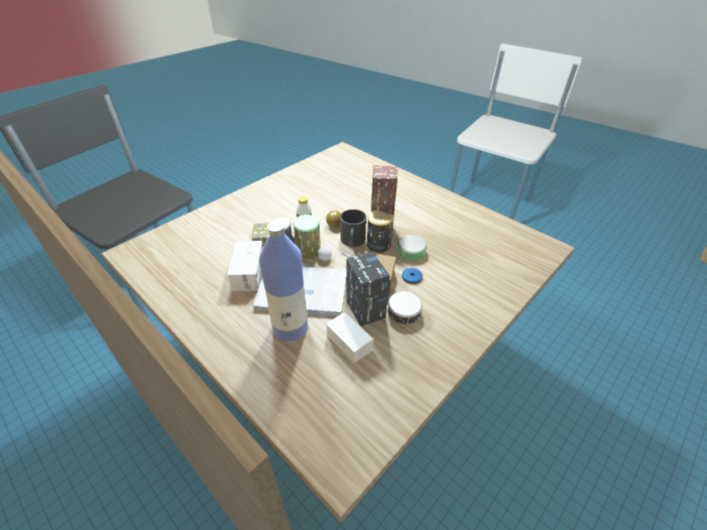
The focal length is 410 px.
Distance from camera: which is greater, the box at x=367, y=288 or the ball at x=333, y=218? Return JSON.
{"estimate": "ball"}
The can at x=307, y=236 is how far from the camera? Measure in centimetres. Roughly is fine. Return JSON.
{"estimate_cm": 114}
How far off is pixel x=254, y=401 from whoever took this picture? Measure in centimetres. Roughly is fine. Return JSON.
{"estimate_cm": 87}
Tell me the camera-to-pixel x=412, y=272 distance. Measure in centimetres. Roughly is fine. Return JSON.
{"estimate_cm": 115}
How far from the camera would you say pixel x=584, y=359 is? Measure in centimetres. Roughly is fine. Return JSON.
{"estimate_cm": 175}
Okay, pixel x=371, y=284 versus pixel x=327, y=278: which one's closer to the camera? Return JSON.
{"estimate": "pixel x=371, y=284"}
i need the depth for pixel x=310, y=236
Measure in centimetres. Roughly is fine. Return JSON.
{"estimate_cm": 114}
